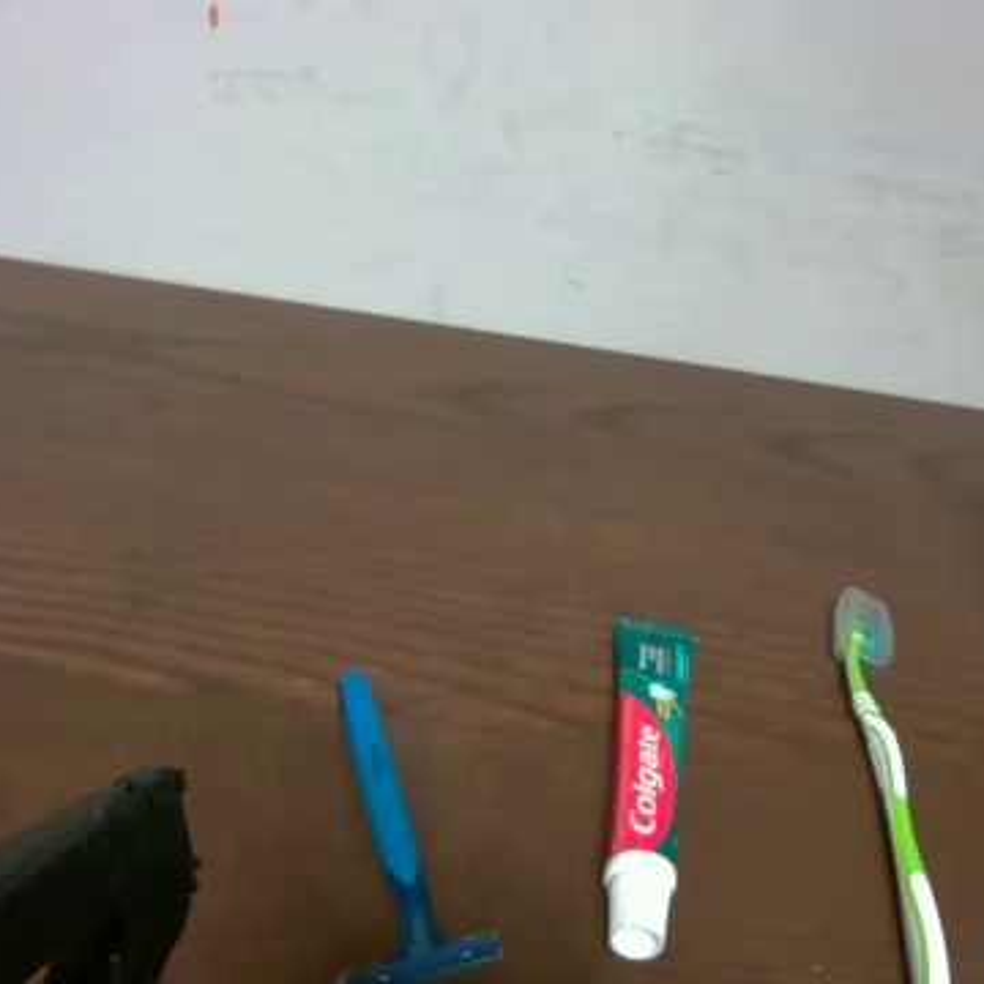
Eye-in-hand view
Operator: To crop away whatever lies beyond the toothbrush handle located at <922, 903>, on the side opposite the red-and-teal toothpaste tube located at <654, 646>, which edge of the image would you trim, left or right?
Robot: right
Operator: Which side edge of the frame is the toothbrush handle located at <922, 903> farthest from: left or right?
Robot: left
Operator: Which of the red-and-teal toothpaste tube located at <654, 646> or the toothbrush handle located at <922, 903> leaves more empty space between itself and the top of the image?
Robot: the toothbrush handle
